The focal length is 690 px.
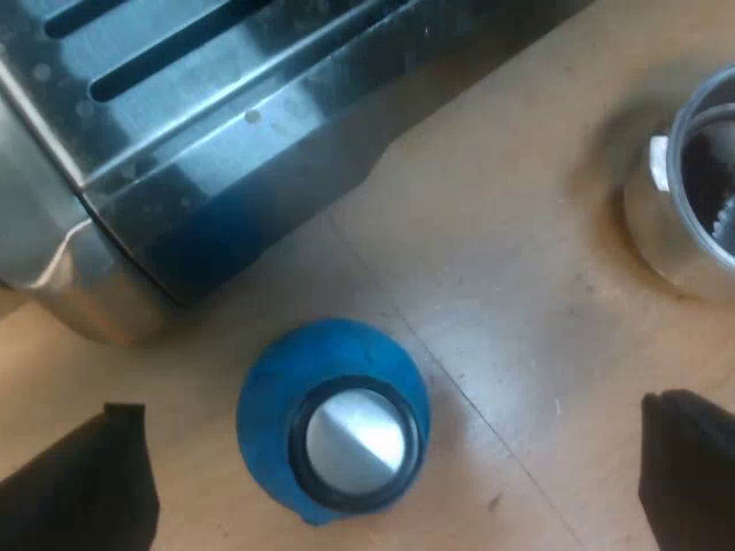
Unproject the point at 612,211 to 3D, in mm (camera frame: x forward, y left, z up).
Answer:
(208, -70, 24)

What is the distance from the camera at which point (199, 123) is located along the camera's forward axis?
14.1 cm

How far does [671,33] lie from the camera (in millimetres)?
219

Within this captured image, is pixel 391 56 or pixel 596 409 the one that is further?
pixel 596 409

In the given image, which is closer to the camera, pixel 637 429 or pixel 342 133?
pixel 342 133

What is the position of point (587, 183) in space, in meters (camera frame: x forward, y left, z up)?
(0.208, -0.063, 0.033)

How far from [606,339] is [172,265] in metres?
0.123

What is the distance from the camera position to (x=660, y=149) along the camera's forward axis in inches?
7.09

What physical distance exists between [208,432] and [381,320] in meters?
0.055

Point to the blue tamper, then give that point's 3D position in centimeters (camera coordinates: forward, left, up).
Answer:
(333,421), at (12.7, 0.8, -2.4)

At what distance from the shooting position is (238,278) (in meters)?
0.190

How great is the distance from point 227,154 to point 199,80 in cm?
1.6

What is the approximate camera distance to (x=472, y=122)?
20.5cm

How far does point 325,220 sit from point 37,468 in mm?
117

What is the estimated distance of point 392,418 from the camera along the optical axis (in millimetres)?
128

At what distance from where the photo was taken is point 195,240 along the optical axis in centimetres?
14.9

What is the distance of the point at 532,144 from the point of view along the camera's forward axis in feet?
0.680

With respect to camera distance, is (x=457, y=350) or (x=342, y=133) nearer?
(x=342, y=133)
